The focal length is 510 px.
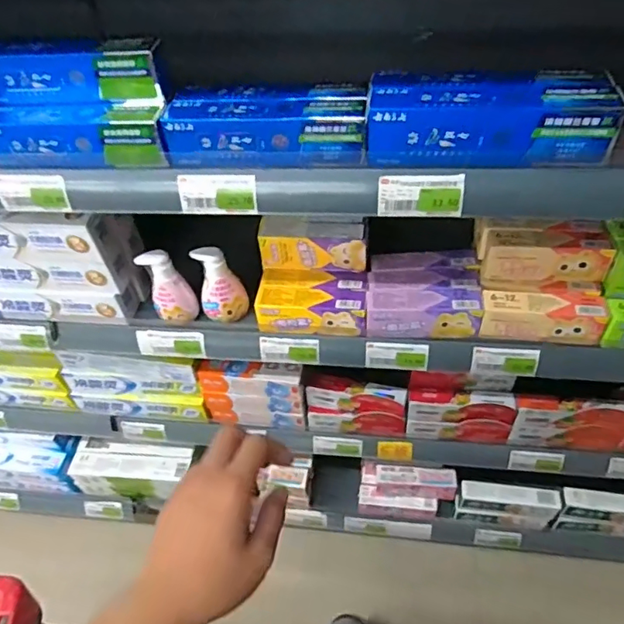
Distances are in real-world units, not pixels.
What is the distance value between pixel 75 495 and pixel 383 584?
2.216ft

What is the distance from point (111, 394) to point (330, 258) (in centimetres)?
45.6

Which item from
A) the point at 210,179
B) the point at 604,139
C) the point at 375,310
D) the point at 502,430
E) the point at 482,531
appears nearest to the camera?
the point at 604,139

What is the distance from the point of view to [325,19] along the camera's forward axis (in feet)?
2.91

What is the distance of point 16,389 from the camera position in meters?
0.90

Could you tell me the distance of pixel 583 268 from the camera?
0.63 metres

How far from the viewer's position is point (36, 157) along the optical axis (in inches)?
20.77

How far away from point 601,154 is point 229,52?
64.4 centimetres

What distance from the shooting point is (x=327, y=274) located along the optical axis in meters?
0.69

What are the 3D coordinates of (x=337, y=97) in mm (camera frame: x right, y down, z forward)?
(25, -206, 494)

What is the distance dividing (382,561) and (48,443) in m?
0.74

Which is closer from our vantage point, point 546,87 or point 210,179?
point 546,87

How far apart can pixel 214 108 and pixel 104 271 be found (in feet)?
0.88

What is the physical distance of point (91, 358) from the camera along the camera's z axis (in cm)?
82.6

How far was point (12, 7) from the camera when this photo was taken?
0.66 metres

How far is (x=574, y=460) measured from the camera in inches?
32.00

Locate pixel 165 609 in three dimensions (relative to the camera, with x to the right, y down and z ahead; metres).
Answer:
(-0.091, 0.185, 0.320)

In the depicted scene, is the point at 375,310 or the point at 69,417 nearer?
the point at 375,310

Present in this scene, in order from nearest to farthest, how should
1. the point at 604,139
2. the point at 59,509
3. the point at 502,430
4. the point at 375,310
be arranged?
1. the point at 604,139
2. the point at 375,310
3. the point at 502,430
4. the point at 59,509

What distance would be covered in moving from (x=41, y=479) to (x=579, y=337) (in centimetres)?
97.7

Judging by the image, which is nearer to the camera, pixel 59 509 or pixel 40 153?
pixel 40 153

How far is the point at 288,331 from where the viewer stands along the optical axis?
0.68m

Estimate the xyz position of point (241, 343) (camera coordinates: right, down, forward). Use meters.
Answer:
(-0.098, 0.043, 0.710)
